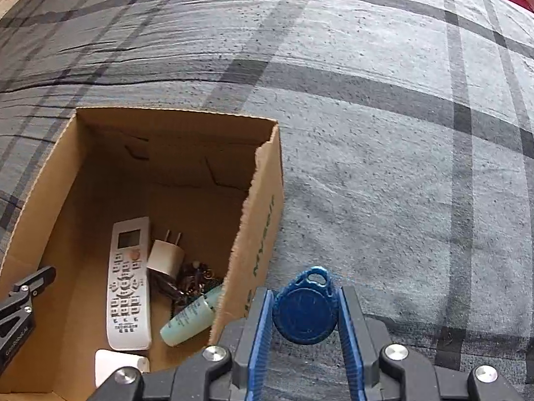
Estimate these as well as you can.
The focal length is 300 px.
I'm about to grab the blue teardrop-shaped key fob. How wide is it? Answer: About 2.9 cm across.
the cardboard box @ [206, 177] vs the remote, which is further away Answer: The cardboard box is further away.
